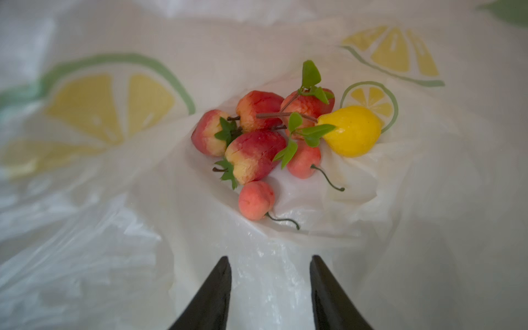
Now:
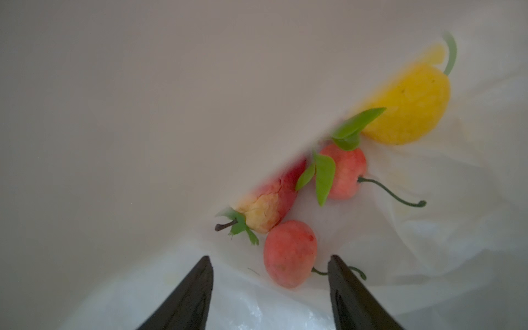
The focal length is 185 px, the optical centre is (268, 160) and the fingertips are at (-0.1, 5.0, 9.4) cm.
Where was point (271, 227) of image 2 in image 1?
[248, 181]
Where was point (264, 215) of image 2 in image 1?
[245, 171]
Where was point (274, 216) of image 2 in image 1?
[251, 175]
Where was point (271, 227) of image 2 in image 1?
[248, 181]
